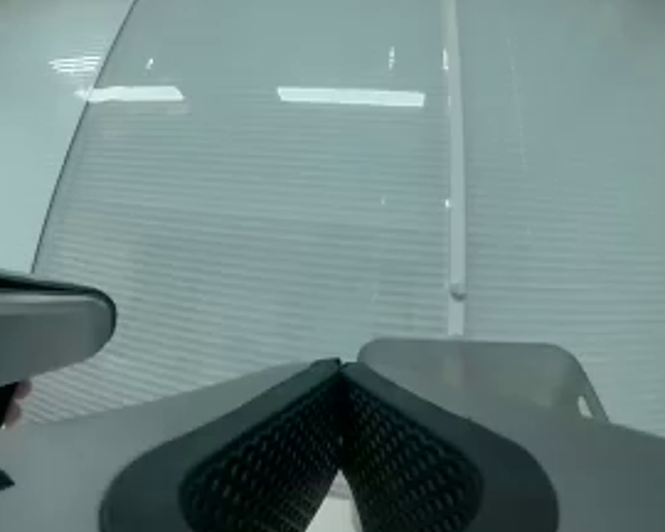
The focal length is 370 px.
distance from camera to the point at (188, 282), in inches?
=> 33.4 in
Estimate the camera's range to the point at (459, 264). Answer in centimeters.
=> 76.9 cm
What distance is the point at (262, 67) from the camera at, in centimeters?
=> 91.3 cm
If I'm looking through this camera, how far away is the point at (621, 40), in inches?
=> 31.3 in
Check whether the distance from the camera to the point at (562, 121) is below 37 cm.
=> no
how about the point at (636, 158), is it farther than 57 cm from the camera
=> yes
